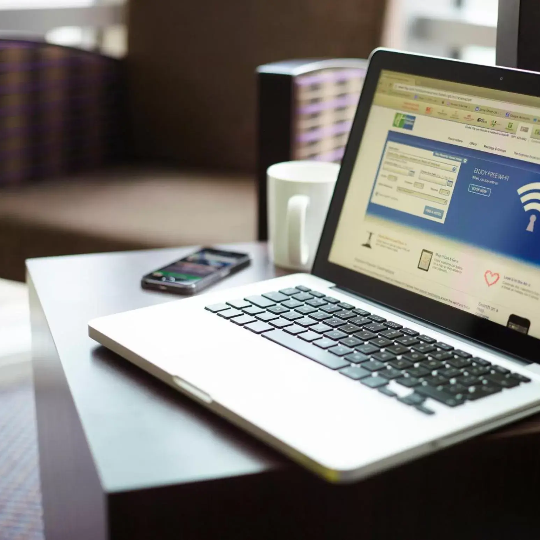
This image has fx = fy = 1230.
the black key at 306,349 distance to camera: 34.3 inches
the laptop screen at 486,200 distance to camera: 36.2 inches
the laptop keyboard distance to camera: 34.3 inches
the silver laptop at 425,270 distance to camera: 37.4 inches
the smartphone at 196,270 distance to camera: 42.4 inches
the white ceramic mug distance to camera: 43.6 inches
distance camera to the surface at 291,435: 30.0 inches
camera-to-surface at 435,272 distance: 37.2 inches
